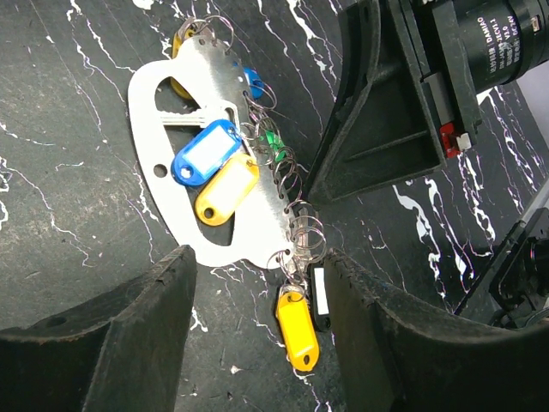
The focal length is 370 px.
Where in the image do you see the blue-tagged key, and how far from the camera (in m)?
(206, 152), 0.210 m

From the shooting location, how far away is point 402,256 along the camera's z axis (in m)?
0.308

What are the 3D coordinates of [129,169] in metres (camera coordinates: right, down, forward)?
(-0.077, -0.019, 0.195)

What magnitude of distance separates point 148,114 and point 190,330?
12.0 centimetres

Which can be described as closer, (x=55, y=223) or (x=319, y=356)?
(x=55, y=223)

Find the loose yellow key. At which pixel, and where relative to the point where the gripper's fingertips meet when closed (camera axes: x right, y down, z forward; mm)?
(297, 320), offset (20, 51, 77)

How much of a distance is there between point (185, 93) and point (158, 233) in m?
0.086

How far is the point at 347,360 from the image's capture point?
4.25 inches

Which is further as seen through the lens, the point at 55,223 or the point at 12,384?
the point at 55,223

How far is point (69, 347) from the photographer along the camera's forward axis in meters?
0.052

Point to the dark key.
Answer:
(320,296)

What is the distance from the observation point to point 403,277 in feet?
0.992

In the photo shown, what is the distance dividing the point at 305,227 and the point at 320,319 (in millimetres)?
62

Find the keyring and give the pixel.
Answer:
[246,230]

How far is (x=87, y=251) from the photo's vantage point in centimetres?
17.4

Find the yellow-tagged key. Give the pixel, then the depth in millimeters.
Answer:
(227, 188), 214 millimeters

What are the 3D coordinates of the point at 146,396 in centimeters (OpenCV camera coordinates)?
(-3.1, 4.6, 8.7)

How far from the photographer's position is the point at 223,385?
19.6 centimetres

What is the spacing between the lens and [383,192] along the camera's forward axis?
12.34 inches

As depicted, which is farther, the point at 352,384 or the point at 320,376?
the point at 320,376

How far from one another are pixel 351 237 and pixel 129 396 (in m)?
0.221

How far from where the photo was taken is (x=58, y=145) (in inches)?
6.99
